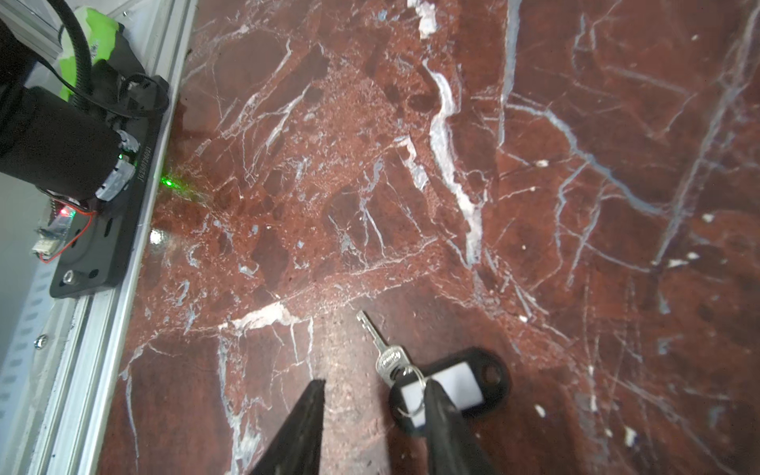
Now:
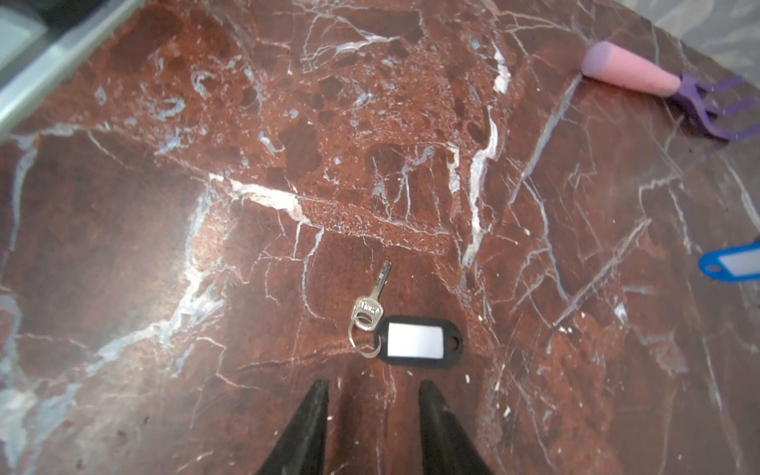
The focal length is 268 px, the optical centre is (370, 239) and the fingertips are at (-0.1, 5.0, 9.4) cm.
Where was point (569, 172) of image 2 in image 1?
[572, 37]
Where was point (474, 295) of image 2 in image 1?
[501, 294]
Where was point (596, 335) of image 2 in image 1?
[757, 234]
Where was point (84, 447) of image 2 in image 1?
out of view
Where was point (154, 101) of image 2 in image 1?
[173, 293]
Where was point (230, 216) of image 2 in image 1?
[241, 353]
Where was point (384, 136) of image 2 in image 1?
[331, 187]
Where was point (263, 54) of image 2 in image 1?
[220, 199]
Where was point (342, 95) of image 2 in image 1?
[284, 181]
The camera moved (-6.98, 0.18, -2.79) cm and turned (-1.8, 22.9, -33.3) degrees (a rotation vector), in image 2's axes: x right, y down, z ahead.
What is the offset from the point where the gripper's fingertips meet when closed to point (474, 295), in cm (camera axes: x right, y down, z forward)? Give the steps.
In image 1: (501, 294)
Lens distortion: small
With the camera's turn undone = (501, 294) rotated by (1.8, -22.9, 33.3) degrees = (346, 310)
Disparity in x = 346 − 474 = -128 px
Pixels from centre = 346 − 370 = -24 px
Depth = (focal length × move right − pixels from centre × move ahead) / disparity = (268 × (-6.98) − (-24) × (-2.79)) / (-128) = (-1870.64 − 66.96) / (-128) = -1937.6 / (-128) = 15.1 cm
Right of the camera ≈ 5.9 cm
Down from the camera ≈ 3.0 cm
Offset = (right, down, depth) − fingertips = (5.9, 3.0, 15.1) − (-0.1, 5.0, 9.4) = (6.0, -2.0, 5.7) cm
Would the fingertips close on that exact spot? no
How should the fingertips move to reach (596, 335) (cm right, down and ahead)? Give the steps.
In image 1: (757, 234)
Lens distortion: small
With the camera's turn undone = (757, 234) rotated by (1.8, -22.9, 33.3) degrees = (507, 350)
Disparity in x = 507 − 596 = -89 px
Pixels from centre = 507 − 370 = 137 px
Depth = (focal length × move right − pixels from centre × move ahead) / disparity = (268 × (-6.98) − 137 × (-2.79)) / (-89) = (-1870.64 − (-382.23)) / (-89) = -1488.41 / (-89) = 16.7 cm
Right of the camera ≈ 14.2 cm
Down from the camera ≈ 5.6 cm
Offset = (right, down, depth) − fingertips = (14.2, 5.6, 16.7) − (-0.1, 5.0, 9.4) = (14.3, 0.6, 7.3) cm
Would the fingertips close on that exact spot? no
